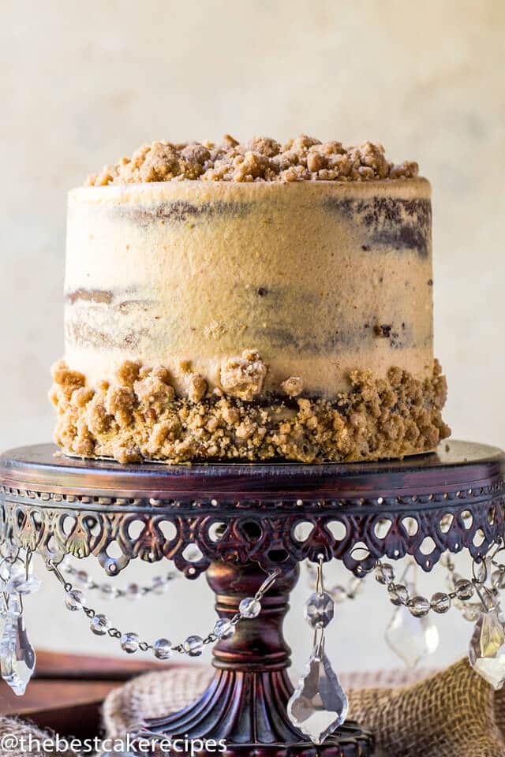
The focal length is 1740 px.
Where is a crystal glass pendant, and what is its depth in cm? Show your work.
Location: (318, 699)
Opposite edges: (316, 743), (322, 639)
Size in the image = sqrt((322 - 316)^2 + (743 - 639)^2) = 104 px
True size: about 4.5 cm
Depth = focal length * true size / size in the image = 1740 * 4.5 / 104 = 75.3 cm
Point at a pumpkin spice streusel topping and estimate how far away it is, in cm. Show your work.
Location: (247, 416)
Opposite edges: (57, 410), (439, 416)
Size in the image = sqrt((439 - 57)^2 + (416 - 410)^2) = 382 px
True size: about 16.7 cm
Depth = focal length * true size / size in the image = 1740 * 16.7 / 382 = 76.1 cm
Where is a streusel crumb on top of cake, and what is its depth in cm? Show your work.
Location: (254, 162)
Opposite edges: (88, 177), (415, 162)
Size in the image = sqrt((415 - 88)^2 + (177 - 162)^2) = 327 px
True size: about 14.6 cm
Depth = focal length * true size / size in the image = 1740 * 14.6 / 327 = 77.7 cm
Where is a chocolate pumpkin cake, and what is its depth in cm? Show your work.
Location: (250, 307)
Opposite edges: (67, 319), (430, 294)
Size in the image = sqrt((430 - 67)^2 + (319 - 294)^2) = 364 px
True size: about 16.0 cm
Depth = focal length * true size / size in the image = 1740 * 16.0 / 364 = 76.5 cm
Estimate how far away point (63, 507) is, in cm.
74.8
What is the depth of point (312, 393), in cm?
76.1
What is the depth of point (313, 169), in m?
0.774
